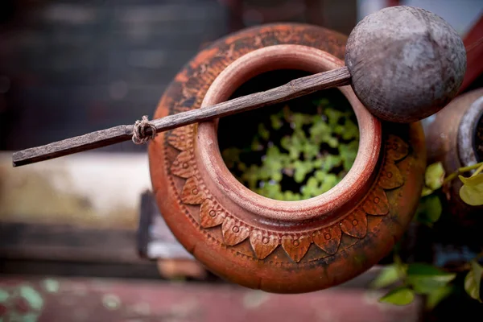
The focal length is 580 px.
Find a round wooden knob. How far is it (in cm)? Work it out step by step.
Location: (405, 63)
Edge pixels: (347, 46), (461, 80)
Apparent size = sqrt((461 - 347)^2 + (80 - 46)^2) = 119 px
Real size: about 12.0 cm
Distance from the camera = focal length * real size / apparent size = 580 * 12.0 / 119 = 58.5 cm
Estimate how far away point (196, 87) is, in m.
0.685
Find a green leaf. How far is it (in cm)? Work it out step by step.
Location: (427, 278)
Edge pixels: (407, 276), (452, 279)
Apparent size = sqrt((452 - 407)^2 + (279 - 276)^2) = 45 px
Real size: about 5.8 cm
Distance from the camera = focal length * real size / apparent size = 580 * 5.8 / 45 = 74.8 cm
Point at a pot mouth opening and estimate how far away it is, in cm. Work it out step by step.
Location: (262, 203)
Edge pixels: (220, 72), (351, 208)
Apparent size = sqrt((351 - 220)^2 + (208 - 72)^2) = 189 px
Real size: about 20.0 cm
Distance from the camera = focal length * real size / apparent size = 580 * 20.0 / 189 = 61.4 cm
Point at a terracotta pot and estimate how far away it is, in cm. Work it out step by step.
Location: (270, 222)
Edge pixels: (171, 84), (383, 256)
Apparent size = sqrt((383 - 171)^2 + (256 - 84)^2) = 273 px
Real size: about 30.3 cm
Distance from the camera = focal length * real size / apparent size = 580 * 30.3 / 273 = 64.4 cm
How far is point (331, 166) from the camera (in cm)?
75.5
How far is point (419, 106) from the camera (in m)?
0.590
